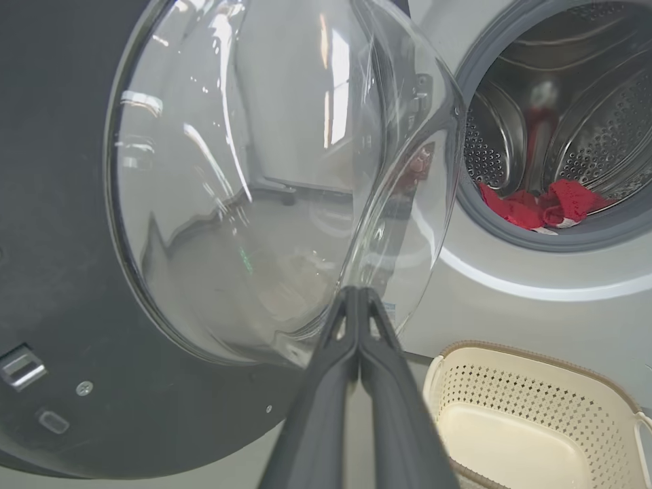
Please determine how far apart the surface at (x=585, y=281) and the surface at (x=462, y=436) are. 30.1 centimetres
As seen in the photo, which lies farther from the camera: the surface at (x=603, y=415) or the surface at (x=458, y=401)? the surface at (x=458, y=401)
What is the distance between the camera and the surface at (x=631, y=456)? 35.6 centimetres
